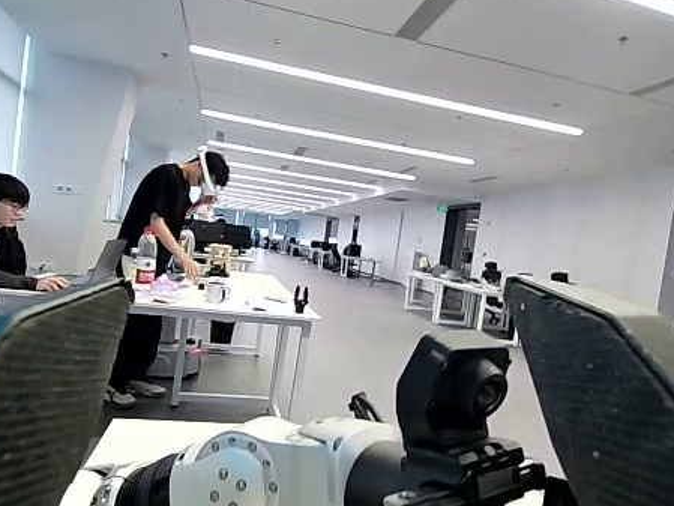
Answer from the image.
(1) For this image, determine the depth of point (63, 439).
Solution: approx. 68 millimetres
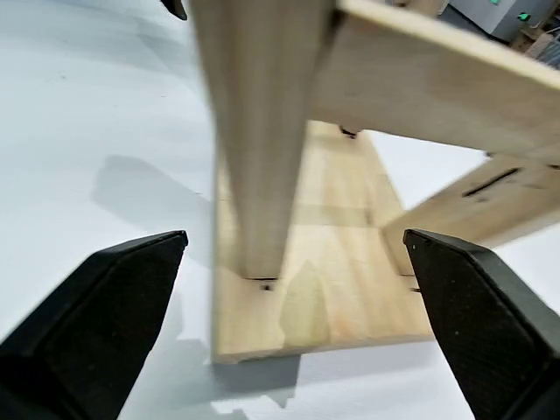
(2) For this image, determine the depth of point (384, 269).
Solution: approx. 195 millimetres
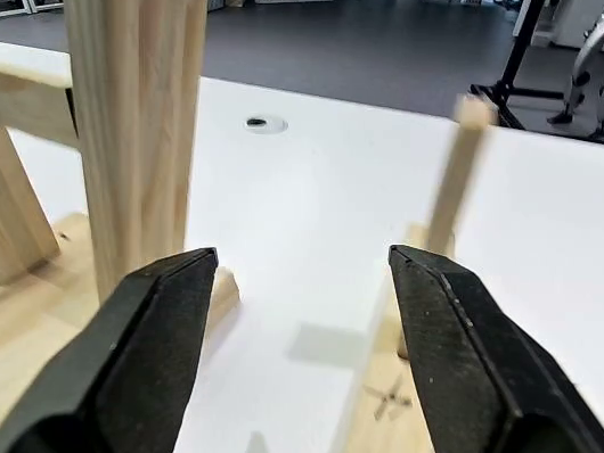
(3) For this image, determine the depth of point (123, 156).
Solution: approx. 114 millimetres
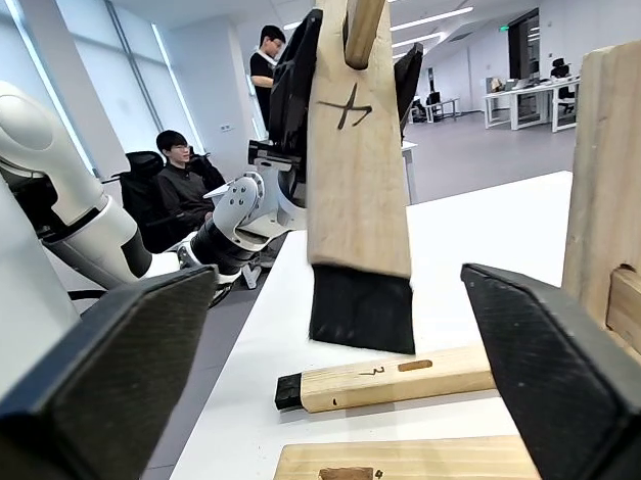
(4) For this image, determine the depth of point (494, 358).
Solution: approx. 80 millimetres
